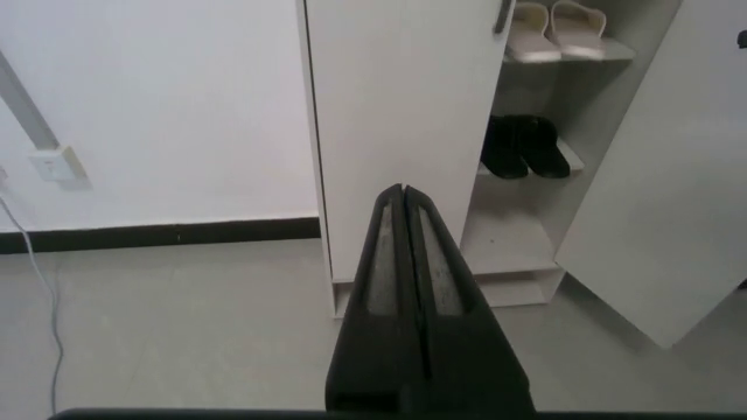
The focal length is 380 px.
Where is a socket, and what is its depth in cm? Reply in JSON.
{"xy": [55, 162], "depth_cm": 85.5}
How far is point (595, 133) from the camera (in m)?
0.727
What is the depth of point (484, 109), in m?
0.566
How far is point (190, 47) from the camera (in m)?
0.748
